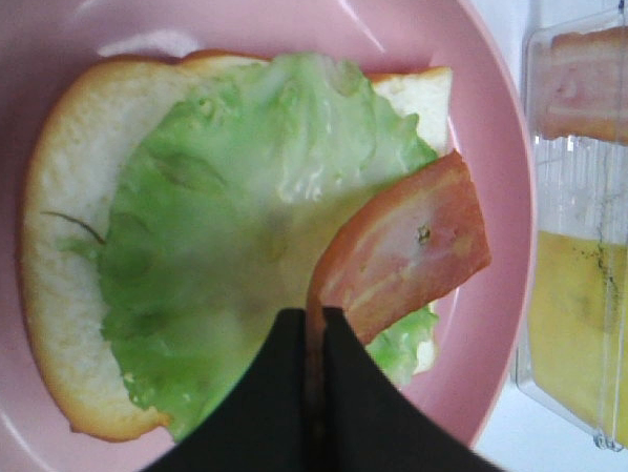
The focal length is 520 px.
Which is at a greater distance from the camera, the spot at x=443, y=104 or the spot at x=289, y=375? -> The spot at x=443, y=104
Give the depth of the spot at x=245, y=365 relative to the camera. -> ~13.4 centimetres
State how much farther from the camera the spot at x=468, y=301 is than the spot at x=328, y=219. -> ~7.4 centimetres
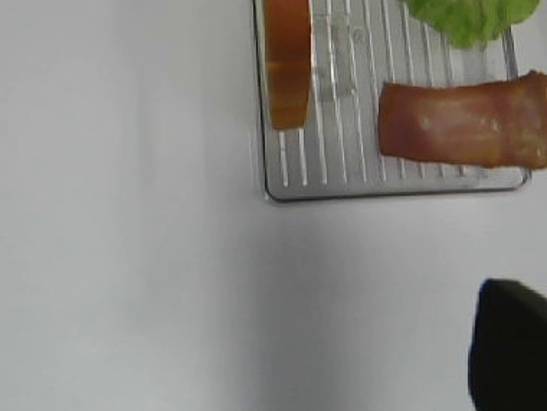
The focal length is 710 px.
Which is at a greater distance from the camera, the spot at x=495, y=348 or the spot at x=475, y=31? -> The spot at x=475, y=31
Give the depth of the spot at x=531, y=183 relative to the camera. -> ~41.7 centimetres
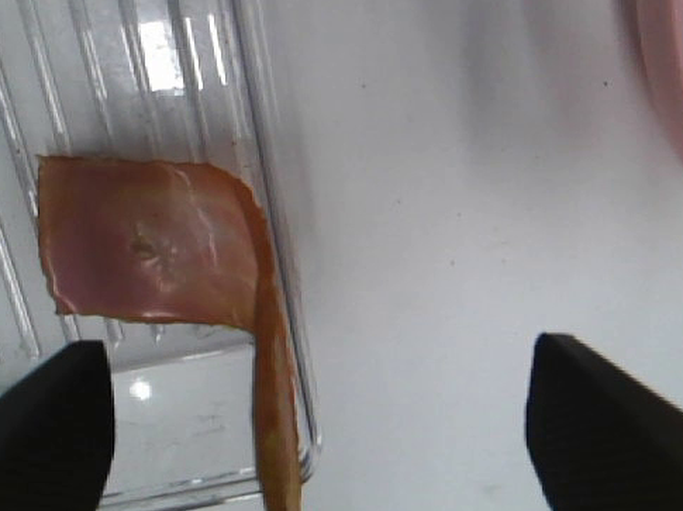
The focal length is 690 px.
Which is at a greater distance from the camera, the spot at x=675, y=169 or the spot at x=573, y=435? -> The spot at x=675, y=169
Give the depth of the spot at x=473, y=103 relative to the camera. -> ~17.8 centimetres
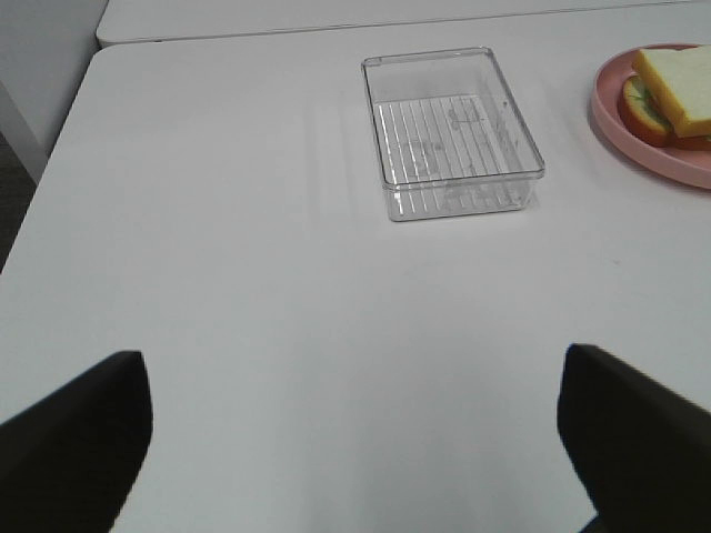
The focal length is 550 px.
Which is at a greater distance from the camera, the spot at x=349, y=130 or the spot at x=478, y=430? -> The spot at x=349, y=130
Give the depth of the spot at x=554, y=184 relative to the camera. -> ~50.4 centimetres
